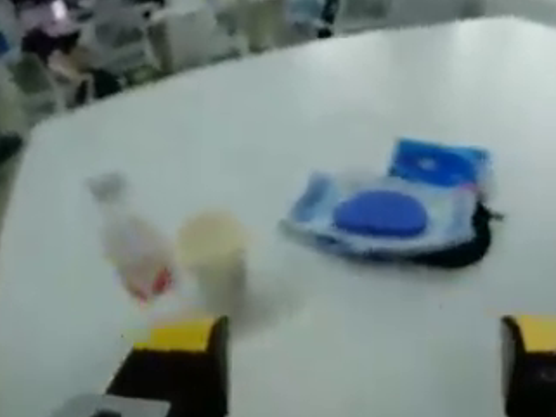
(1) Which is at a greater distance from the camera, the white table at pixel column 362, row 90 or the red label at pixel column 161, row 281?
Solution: The white table is the more distant one.
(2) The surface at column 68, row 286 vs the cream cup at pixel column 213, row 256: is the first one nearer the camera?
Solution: No.
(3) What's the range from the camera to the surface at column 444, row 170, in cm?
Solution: I'd say 45.9 centimetres.
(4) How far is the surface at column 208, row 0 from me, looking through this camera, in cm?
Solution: Depth: 299.5 centimetres.
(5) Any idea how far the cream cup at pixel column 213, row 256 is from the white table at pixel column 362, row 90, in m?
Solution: That's roughly 0.612 metres.
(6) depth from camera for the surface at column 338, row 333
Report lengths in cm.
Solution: It's about 32.5 centimetres away.
